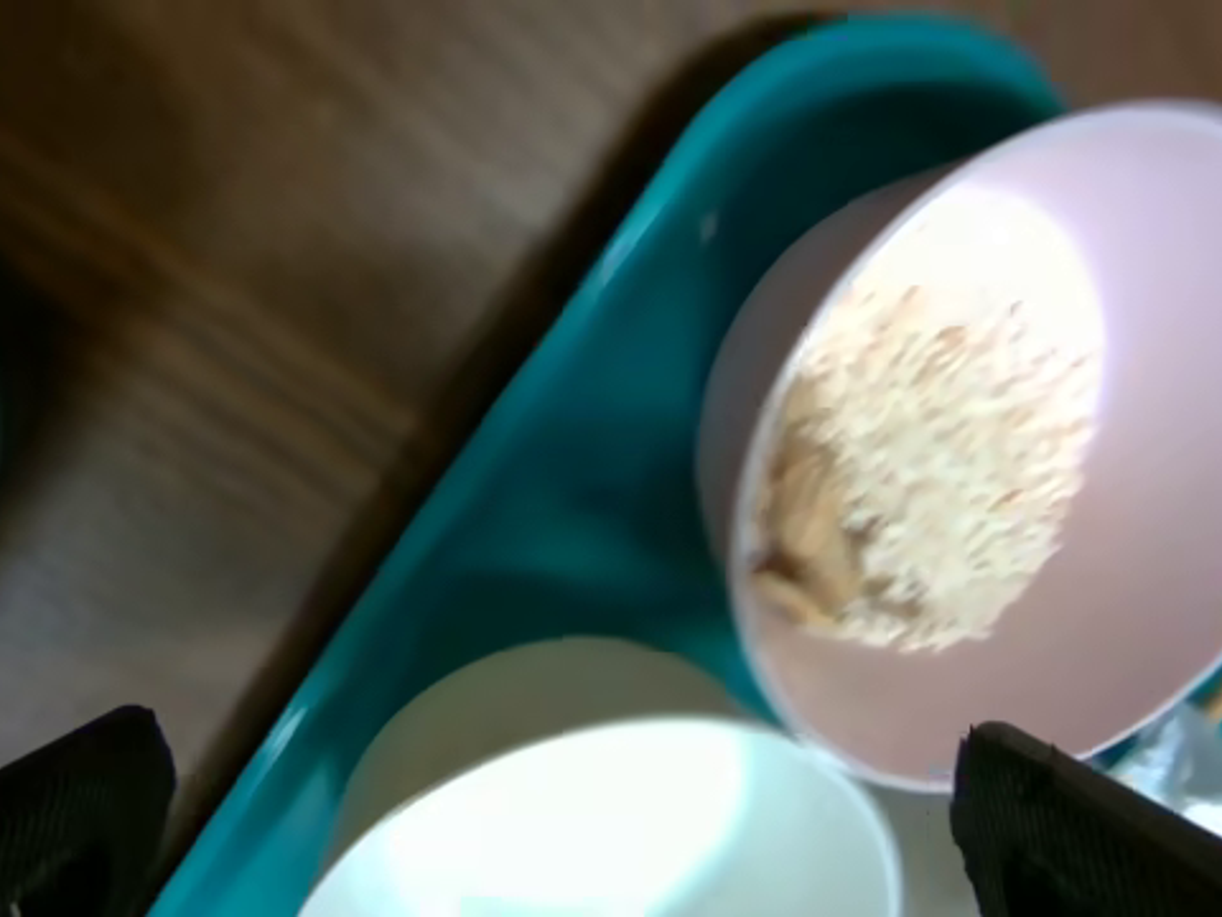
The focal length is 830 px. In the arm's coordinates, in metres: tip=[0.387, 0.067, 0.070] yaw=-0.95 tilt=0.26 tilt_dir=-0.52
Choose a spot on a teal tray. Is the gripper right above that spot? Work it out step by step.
Teal tray: at (548, 548)
Where the gripper would land: (473, 514)
Offset right in the picture ≈ 0.016 m
Offset up in the picture ≈ -0.012 m
Picture right, in the arm's axes = (cos(yaw), sin(yaw)) = (cos(-0.95), sin(-0.95)) = (0.582, -0.813)
Picture up, in the arm's axes = (-sin(yaw), cos(yaw)) = (0.813, 0.582)
Move = offset right · picture right + offset up · picture up = 0.016 · (0.582, -0.813) + (-0.012) · (0.813, 0.582) = (0.000, -0.020) m
New position = tip + move = (0.387, 0.067) + (0.000, -0.020) = (0.387, 0.047) m
Distance to move = √(0.000² + (-0.020)²) = 0.02000 m
Lined up (within 0.02 m)? 0.02000 ≥ 0.02, so no
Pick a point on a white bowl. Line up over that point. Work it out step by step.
White bowl: at (1200, 212)
Where the gripper would land: (473, 514)
Offset right in the picture ≈ 0.122 m
Offset up in the picture ≈ 0.058 m
Picture right, in the arm's axes = (cos(yaw), sin(yaw)) = (cos(-0.95), sin(-0.95)) = (0.582, -0.813)
Picture up, in the arm's axes = (-sin(yaw), cos(yaw)) = (0.813, 0.582)
Move = offset right · picture right + offset up · picture up = 0.122 · (0.582, -0.813) + 0.058 · (0.813, 0.582) = (0.118, -0.065) m
New position = tip + move = (0.387, 0.067) + (0.118, -0.065) = (0.505, 0.002) m
Distance to move = √(0.118² + (-0.065)²) = 0.135 m
Lined up already (within 0.02 m)? 0.135 ≥ 0.02, so no
